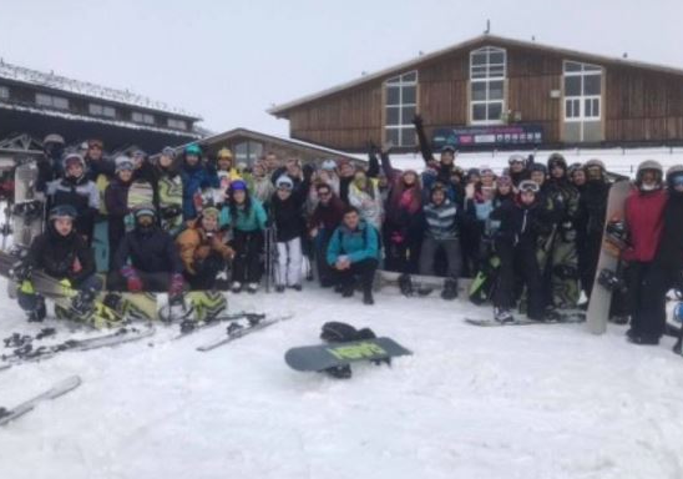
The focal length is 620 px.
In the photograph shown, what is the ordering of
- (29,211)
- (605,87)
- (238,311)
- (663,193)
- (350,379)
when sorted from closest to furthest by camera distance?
(350,379)
(663,193)
(238,311)
(29,211)
(605,87)

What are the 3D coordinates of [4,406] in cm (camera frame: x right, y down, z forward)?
(-224, 110, 410)

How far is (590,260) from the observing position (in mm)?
7085

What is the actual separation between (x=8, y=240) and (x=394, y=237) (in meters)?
7.54

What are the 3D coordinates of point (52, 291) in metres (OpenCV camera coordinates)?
(-2.96, 0.53, 6.32)

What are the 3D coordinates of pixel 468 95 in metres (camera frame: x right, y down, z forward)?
(4.96, -5.65, 24.24)

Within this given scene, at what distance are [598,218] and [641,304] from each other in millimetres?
1237

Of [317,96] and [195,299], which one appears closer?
[195,299]

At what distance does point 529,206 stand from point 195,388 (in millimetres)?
4106

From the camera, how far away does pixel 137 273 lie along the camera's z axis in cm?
685

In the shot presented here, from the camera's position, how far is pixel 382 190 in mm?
8911

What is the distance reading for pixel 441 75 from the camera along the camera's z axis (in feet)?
80.5

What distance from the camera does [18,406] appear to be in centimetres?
405

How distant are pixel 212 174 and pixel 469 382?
5.22 meters

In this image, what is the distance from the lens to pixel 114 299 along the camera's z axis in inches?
252

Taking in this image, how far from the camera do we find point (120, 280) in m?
6.74

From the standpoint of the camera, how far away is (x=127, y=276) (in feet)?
22.0

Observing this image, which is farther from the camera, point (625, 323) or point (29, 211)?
point (29, 211)

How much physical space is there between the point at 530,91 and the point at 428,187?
55.7 ft

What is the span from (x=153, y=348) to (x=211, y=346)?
1.60 feet

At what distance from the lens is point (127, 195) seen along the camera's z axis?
25.0 feet

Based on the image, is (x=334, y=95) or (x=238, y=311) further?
(x=334, y=95)

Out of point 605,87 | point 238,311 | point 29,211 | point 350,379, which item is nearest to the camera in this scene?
point 350,379
